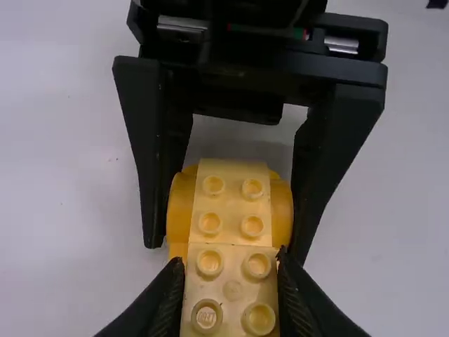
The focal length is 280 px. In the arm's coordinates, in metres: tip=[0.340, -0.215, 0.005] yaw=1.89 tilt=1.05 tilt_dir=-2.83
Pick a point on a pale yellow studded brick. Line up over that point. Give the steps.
Pale yellow studded brick: at (231, 284)
Going straight down, the gripper lands at: (231, 270)
Gap right in the image ≈ 0.000 m
Gap up in the image ≈ -0.004 m
Image right, in the arm's axes = (cos(yaw), sin(yaw)) = (cos(1.89), sin(1.89)) = (-0.314, 0.949)
Image up, in the arm's axes = (-sin(yaw), cos(yaw)) = (-0.949, -0.314)
Move = gap right · image right + gap up · image up = 0.000 · (-0.314, 0.949) + (-0.004) · (-0.949, -0.314) = (0.004, 0.001) m
Target = tip + move = (0.340, -0.215) + (0.004, 0.001) = (0.344, -0.214) m
Distance to move = √(0.004² + 0.001²) = 0.004 m
Lined up before moving (within 0.02 m)? 0.004 < 0.02, so yes
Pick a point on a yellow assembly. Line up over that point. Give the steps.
Yellow assembly: at (280, 210)
Going straight down, the gripper lands at: (231, 270)
Gap right in the image ≈ 0.020 m
Gap up in the image ≈ 0.024 m
Image right, in the arm's axes = (cos(yaw), sin(yaw)) = (cos(1.89), sin(1.89)) = (-0.314, 0.949)
Image up, in the arm's axes = (-sin(yaw), cos(yaw)) = (-0.949, -0.314)
Move = gap right · image right + gap up · image up = 0.020 · (-0.314, 0.949) + 0.024 · (-0.949, -0.314) = (-0.029, 0.011) m
Target = tip + move = (0.340, -0.215) + (-0.029, 0.011) = (0.311, -0.204) m
Distance to move = √((-0.029)² + 0.011²) = 0.031 m
Lined up before moving (within 0.02 m)? 0.031 ≥ 0.02, so no
